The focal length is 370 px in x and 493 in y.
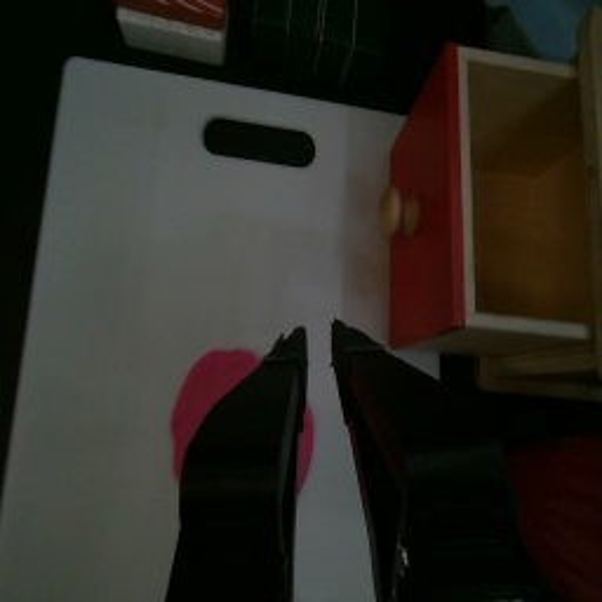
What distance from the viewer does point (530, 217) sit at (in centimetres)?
28.4

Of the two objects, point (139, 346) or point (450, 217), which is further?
point (139, 346)

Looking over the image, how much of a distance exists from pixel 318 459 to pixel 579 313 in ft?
0.60

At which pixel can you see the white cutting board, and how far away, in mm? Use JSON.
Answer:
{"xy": [118, 283], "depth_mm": 241}

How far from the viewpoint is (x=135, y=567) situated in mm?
217

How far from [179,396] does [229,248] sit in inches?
3.19

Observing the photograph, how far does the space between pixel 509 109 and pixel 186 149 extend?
8.48 inches

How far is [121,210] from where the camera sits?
0.25 meters

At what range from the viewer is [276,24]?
25.4cm

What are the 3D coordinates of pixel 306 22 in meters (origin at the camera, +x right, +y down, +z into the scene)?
(0.004, -0.147, 0.258)

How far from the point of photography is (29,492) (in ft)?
0.71

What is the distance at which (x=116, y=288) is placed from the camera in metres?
0.24

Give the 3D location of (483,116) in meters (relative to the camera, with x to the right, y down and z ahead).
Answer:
(0.118, -0.090, 0.237)

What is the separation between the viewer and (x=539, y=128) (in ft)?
0.80

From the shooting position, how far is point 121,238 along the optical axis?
0.25 m

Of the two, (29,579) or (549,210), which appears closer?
(29,579)

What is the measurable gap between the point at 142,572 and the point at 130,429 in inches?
2.50
